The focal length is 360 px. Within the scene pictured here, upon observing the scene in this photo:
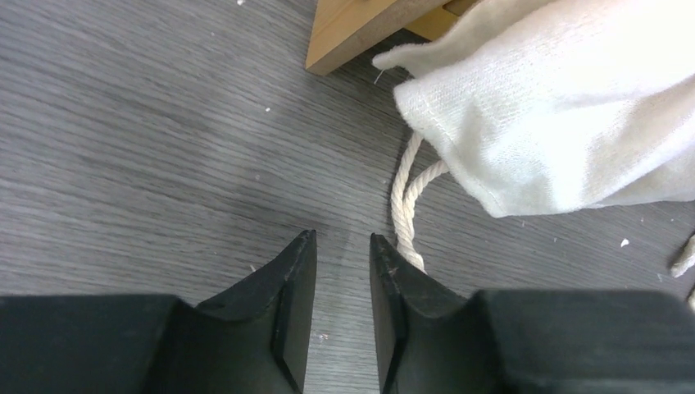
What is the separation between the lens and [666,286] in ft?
1.009

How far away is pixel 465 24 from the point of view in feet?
0.319

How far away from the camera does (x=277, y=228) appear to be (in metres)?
0.163

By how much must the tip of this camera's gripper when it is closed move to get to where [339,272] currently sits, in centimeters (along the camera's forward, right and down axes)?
(2.8, -0.1, 1.9)

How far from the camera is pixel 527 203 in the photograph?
0.127 metres

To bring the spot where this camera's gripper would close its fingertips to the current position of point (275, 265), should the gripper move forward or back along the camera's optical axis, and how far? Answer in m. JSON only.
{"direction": "back", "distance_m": 0.043}

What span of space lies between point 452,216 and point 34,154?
19.1cm

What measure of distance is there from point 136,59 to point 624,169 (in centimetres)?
17.8

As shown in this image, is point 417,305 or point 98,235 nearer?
point 417,305

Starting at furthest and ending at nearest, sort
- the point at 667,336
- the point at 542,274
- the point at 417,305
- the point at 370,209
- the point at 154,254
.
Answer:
the point at 542,274, the point at 370,209, the point at 154,254, the point at 417,305, the point at 667,336

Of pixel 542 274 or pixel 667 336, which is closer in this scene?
pixel 667 336

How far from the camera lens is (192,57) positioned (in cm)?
14.2

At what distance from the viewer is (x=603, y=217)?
0.862ft

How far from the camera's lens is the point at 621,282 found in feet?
0.918

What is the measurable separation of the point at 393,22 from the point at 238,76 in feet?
0.252

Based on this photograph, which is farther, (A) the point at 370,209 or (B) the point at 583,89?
(A) the point at 370,209

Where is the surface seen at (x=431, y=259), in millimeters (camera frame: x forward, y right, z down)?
(201, 48, 34)

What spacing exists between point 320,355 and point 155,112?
13.4 cm

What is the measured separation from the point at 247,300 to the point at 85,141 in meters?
0.102

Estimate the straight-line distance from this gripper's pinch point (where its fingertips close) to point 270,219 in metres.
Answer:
0.036

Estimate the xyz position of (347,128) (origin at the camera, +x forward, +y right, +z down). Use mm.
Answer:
(173, 0, -34)

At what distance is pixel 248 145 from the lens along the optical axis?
6.09 inches

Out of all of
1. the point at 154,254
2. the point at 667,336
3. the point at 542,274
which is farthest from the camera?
the point at 542,274

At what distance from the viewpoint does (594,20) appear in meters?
0.071

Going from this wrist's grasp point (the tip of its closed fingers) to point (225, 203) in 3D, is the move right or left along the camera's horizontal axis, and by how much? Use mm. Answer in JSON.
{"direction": "left", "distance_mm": 50}

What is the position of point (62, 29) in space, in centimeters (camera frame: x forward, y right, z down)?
(12.5, -10.1, -6.1)

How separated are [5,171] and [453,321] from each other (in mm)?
157
